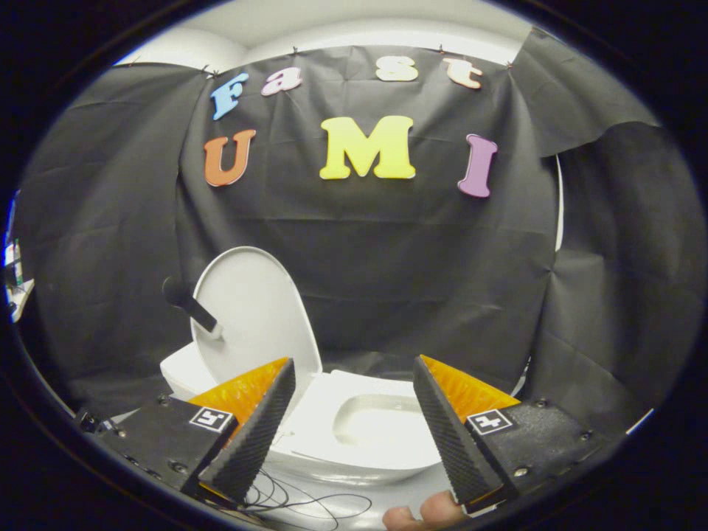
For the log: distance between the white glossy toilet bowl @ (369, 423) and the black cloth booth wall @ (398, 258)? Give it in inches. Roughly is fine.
29

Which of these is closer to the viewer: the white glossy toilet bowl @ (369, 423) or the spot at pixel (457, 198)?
white glossy toilet bowl @ (369, 423)

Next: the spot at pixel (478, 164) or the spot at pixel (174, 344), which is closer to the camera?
spot at pixel (478, 164)

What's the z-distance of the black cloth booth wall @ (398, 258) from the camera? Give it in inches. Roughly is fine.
39

